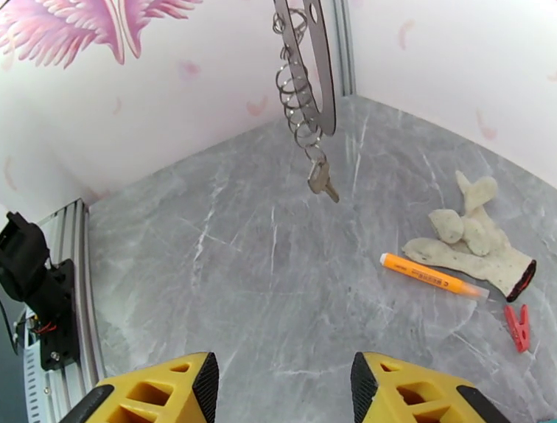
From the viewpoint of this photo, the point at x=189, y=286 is 0.355 m away.
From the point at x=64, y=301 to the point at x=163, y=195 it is 0.261 m.
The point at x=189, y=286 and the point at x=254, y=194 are 0.184 m apart.
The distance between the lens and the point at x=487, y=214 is 0.362 m.
